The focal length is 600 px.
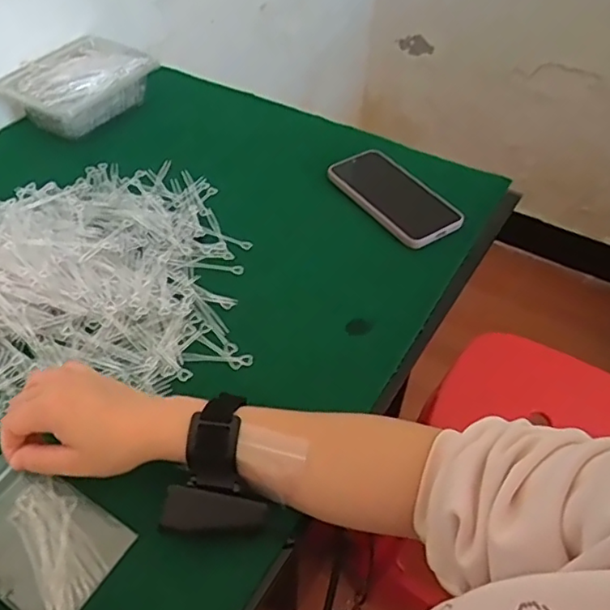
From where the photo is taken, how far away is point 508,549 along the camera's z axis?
32.3 centimetres

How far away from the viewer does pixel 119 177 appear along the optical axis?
2.282 ft

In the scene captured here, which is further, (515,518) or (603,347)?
(603,347)

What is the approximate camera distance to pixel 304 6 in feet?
3.930

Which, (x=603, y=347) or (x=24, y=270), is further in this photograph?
(x=603, y=347)

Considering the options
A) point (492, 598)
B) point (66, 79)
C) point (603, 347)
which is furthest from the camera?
point (603, 347)

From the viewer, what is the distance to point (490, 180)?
0.712 meters

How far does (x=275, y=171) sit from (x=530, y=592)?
0.537m

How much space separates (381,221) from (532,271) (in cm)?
110.3

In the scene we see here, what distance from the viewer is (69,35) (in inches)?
32.59

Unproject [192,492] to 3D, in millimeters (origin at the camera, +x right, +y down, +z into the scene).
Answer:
(-77, 128, 403)

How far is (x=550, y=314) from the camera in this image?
5.236ft

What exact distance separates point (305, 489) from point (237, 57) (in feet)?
3.346

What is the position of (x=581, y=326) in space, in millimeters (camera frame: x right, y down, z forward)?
(708, 57, 1569)

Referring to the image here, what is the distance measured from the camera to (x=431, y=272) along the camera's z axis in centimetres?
63.6

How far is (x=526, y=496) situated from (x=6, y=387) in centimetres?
41.1

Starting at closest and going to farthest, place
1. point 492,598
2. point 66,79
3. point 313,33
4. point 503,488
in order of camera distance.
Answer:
1. point 492,598
2. point 503,488
3. point 66,79
4. point 313,33

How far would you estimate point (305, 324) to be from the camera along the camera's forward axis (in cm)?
56.7

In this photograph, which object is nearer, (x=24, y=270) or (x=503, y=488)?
(x=503, y=488)

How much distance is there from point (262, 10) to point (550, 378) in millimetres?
851

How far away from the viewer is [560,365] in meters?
0.914

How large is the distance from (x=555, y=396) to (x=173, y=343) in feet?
2.092

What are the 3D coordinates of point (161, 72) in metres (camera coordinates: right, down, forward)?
(-0.197, -0.318, 0.821)
